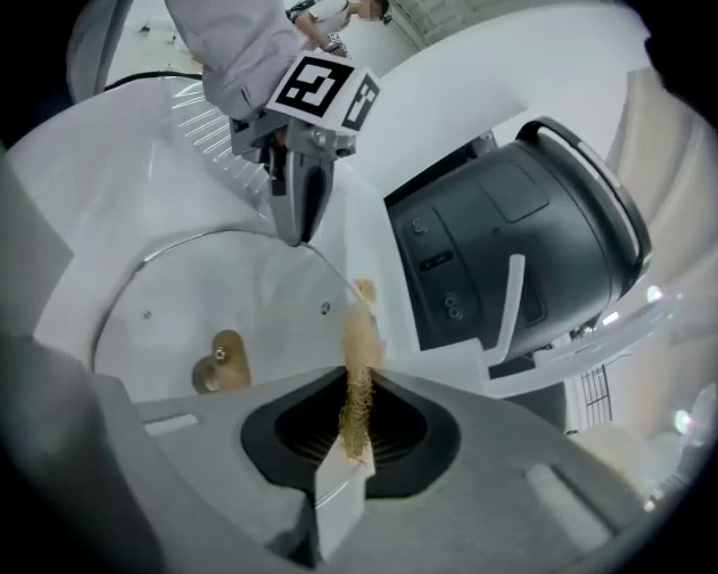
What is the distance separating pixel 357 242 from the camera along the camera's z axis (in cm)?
27.3

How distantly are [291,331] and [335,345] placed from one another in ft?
0.274

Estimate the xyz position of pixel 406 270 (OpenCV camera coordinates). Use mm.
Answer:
(128, -44, 449)

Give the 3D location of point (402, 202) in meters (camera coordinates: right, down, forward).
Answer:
(0.140, -0.273, 0.510)

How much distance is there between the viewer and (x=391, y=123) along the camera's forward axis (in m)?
0.299

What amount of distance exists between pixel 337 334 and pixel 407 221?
16.16 inches

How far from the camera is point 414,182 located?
50.1 cm

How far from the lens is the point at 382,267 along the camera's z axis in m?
0.286

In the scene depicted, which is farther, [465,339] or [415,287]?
[415,287]

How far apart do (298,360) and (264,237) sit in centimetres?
17.9

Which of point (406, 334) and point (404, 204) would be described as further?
point (404, 204)

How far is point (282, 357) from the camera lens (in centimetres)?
22.2

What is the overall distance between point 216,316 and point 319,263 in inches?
6.73

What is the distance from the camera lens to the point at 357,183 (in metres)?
0.371

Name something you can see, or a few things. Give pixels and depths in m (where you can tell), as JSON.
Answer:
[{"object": "lid", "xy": [212, 295], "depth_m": 0.198}, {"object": "dark rounded appliance", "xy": [518, 245]}]

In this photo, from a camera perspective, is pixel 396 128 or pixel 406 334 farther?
pixel 396 128

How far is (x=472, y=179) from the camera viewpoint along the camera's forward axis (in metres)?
0.365

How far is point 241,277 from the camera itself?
232 mm
